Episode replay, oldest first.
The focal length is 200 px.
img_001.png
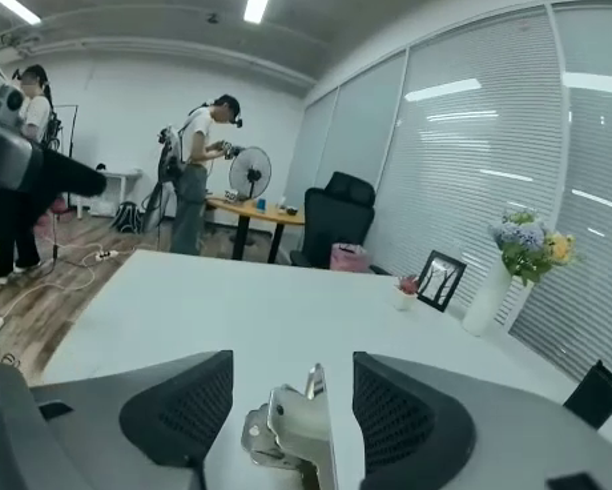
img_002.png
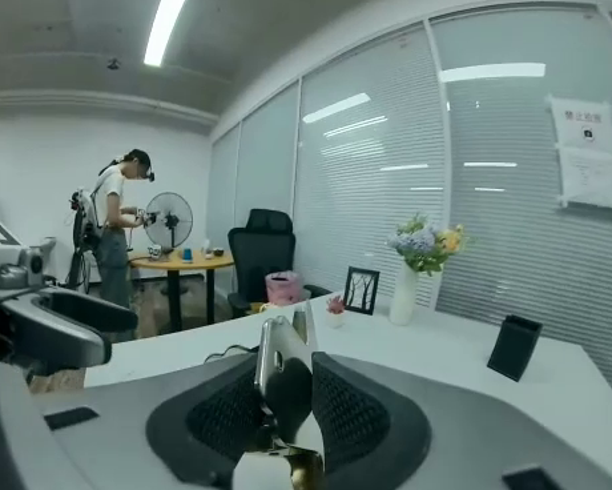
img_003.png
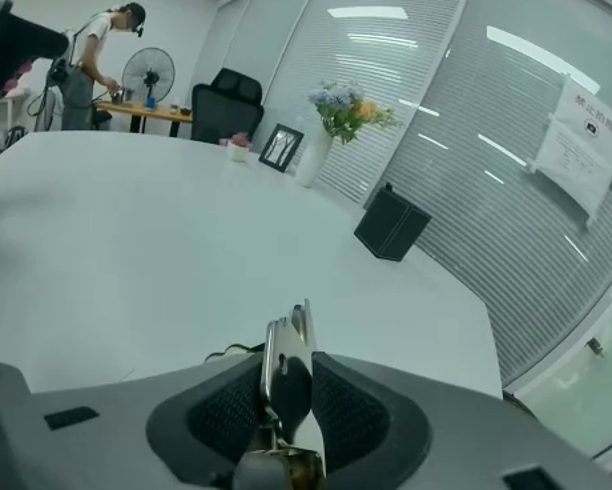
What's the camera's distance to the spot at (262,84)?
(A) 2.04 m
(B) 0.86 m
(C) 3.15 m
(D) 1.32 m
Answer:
D
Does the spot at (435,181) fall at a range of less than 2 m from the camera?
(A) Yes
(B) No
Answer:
A
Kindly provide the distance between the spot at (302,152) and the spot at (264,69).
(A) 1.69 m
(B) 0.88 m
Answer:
B
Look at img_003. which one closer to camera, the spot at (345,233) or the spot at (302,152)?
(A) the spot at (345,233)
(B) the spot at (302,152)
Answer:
A
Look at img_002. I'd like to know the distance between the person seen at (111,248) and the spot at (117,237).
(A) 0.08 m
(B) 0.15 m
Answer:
A
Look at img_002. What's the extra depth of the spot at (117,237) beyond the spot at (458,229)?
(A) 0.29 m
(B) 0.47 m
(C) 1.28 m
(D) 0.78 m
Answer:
B
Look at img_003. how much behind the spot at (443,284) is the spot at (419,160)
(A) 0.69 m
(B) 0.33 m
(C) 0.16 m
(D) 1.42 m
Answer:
B
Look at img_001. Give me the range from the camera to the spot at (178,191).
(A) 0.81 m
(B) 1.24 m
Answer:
B
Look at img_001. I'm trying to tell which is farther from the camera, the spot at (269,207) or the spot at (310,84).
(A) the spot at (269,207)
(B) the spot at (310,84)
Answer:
B
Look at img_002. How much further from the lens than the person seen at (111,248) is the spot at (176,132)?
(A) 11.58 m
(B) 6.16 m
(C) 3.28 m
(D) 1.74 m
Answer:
D
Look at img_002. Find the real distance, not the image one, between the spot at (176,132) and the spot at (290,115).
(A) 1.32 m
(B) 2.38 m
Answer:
B
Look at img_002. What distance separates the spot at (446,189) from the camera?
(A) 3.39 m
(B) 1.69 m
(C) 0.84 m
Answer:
C
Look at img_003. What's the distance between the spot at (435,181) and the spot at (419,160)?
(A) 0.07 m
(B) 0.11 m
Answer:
B
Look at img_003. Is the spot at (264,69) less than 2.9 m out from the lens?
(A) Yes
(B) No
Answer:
A
